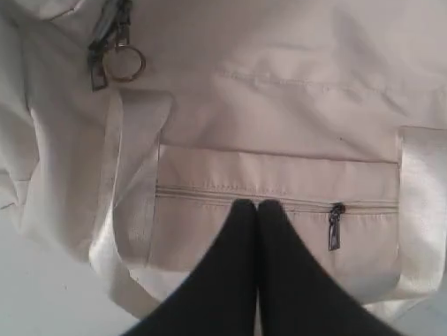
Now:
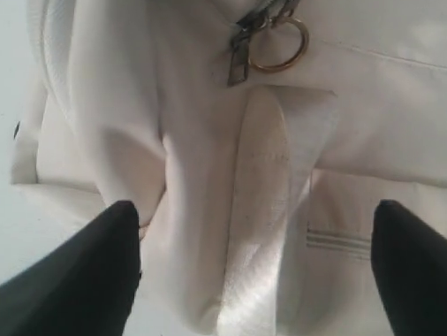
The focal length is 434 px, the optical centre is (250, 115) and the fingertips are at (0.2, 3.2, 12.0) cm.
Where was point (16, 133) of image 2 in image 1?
out of view
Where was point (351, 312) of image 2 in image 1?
[192, 241]
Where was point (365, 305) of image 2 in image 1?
[203, 238]
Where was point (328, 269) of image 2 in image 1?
[172, 209]
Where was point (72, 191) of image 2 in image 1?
out of view
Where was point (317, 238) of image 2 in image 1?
[164, 191]
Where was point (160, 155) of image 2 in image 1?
[29, 121]
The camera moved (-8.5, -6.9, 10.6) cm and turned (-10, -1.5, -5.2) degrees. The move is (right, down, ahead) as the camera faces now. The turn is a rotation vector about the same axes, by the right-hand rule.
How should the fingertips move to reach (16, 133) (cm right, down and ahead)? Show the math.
In image 1: out of view, so can't triangulate
Depth ≈ 25.4 cm
Right of the camera ≈ -13.5 cm
Down from the camera ≈ 1.1 cm
Offset = (right, down, depth) - fingertips = (-13.5, 1.1, 25.4) - (0.2, 3.2, 12.0) = (-13.7, -2.1, 13.4) cm
Between the fingers? no
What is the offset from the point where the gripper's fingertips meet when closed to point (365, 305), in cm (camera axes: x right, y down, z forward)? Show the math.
In image 1: (203, 238)
Lens distortion: small
Corrected for the turn = (203, 238) rotated by (10, 1.5, 5.2) degrees = (209, 155)
Disparity in x = 209 - 365 = -156 px
Pixels from centre = 209 - 250 = -41 px
Depth = (focal length · move right - pixels from centre · move ahead) / disparity = (434 · (-8.5) - (-41) · 10.6) / (-156) = (-3689 - (-434.6)) / (-156) = -3254.4 / (-156) = 20.9 cm
Right of the camera ≈ 5.5 cm
Down from the camera ≈ 9.0 cm
Offset = (right, down, depth) - fingertips = (5.5, 9.0, 20.9) - (0.2, 3.2, 12.0) = (5.3, 5.8, 8.9) cm
Between the fingers? no
